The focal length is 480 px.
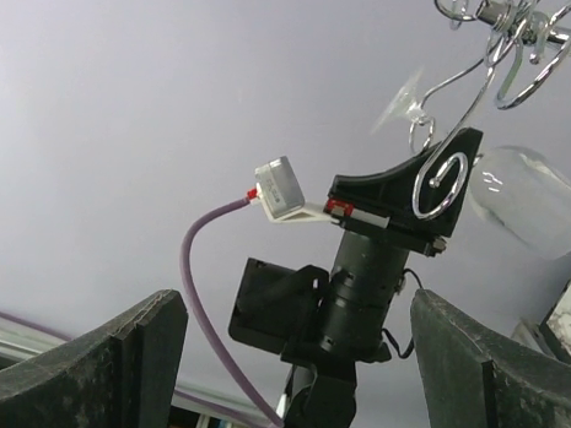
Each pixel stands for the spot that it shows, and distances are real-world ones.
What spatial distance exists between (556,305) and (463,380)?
26.11 inches

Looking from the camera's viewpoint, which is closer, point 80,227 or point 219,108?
point 219,108

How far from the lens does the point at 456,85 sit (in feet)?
2.002

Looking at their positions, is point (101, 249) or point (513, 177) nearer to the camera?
point (513, 177)

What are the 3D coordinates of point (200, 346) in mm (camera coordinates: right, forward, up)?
(-138, 787, -217)

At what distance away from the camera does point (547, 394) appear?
64 mm

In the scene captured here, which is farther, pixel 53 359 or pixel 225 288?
pixel 225 288

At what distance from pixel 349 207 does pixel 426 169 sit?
0.064 meters

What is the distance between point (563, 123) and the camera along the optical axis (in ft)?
2.001

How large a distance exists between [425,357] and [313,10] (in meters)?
0.557

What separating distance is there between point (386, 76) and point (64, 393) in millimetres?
598

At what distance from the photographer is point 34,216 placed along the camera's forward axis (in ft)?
2.420

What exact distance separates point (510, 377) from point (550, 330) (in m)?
0.678

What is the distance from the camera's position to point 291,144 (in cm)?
65.9

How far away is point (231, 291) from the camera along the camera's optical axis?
0.744 meters

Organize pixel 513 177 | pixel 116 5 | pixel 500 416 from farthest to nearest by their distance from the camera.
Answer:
1. pixel 116 5
2. pixel 513 177
3. pixel 500 416

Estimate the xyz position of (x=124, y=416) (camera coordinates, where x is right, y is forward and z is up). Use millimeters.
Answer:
(-34, 102, -43)

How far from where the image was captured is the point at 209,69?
2.102 ft

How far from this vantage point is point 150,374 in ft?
0.386

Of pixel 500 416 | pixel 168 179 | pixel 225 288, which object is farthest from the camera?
pixel 225 288

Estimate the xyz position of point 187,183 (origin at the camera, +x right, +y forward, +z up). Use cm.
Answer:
(-13.8, 69.5, 4.3)

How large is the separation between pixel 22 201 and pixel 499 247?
70.2 centimetres

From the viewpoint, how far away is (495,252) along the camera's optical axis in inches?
26.79
